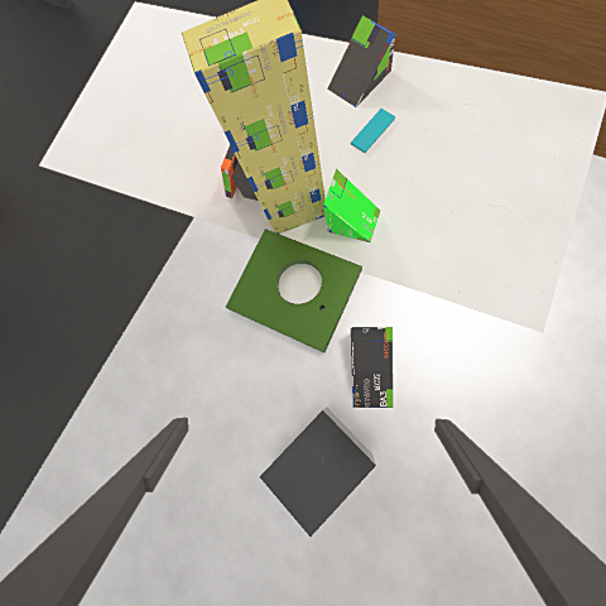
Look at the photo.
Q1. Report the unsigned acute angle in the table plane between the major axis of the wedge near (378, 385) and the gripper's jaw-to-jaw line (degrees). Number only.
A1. 90

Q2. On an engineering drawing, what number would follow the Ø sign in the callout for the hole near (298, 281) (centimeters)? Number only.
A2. 5.2

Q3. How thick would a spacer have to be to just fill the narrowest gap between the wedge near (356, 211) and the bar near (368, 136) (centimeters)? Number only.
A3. 6.9

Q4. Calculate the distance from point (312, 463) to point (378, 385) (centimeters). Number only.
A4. 10.1

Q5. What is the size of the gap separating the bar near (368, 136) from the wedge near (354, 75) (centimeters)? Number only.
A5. 2.8

